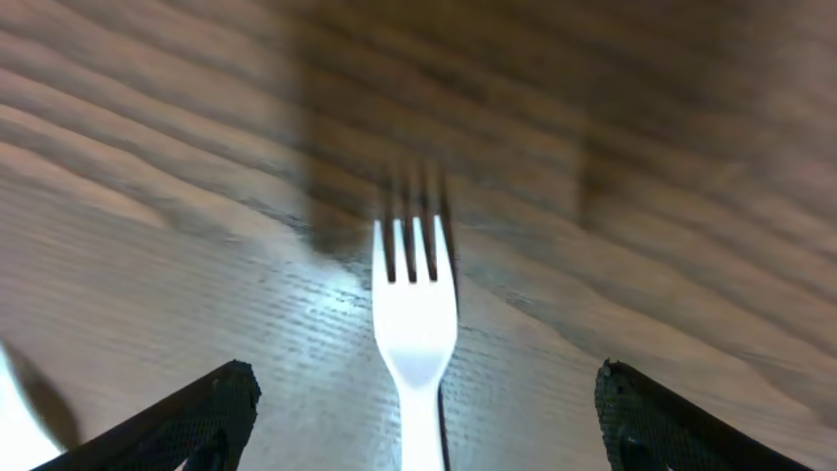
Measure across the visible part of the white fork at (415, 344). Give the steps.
Physical span ≈ 2.4 cm
Edge pixels: (378, 346), (455, 342)
Apparent span = √((455 − 378)² + (346 − 342)²) = 77 px
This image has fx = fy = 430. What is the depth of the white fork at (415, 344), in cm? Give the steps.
Distance = focal length × physical span / apparent span = 430 × 2.4 / 77 = 13.4 cm
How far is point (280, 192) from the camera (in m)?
0.123
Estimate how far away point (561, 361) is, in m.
0.139
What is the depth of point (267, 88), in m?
0.114
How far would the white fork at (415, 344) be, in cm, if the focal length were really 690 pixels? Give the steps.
Distance = focal length × physical span / apparent span = 690 × 2.4 / 77 = 21.5 cm
